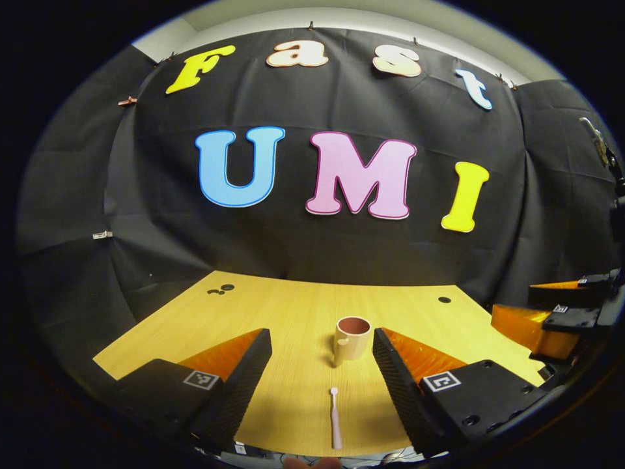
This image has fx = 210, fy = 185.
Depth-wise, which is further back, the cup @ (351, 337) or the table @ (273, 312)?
table

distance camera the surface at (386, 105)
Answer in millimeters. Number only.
553

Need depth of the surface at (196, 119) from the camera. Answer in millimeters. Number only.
569

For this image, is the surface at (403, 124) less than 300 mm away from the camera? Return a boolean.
False

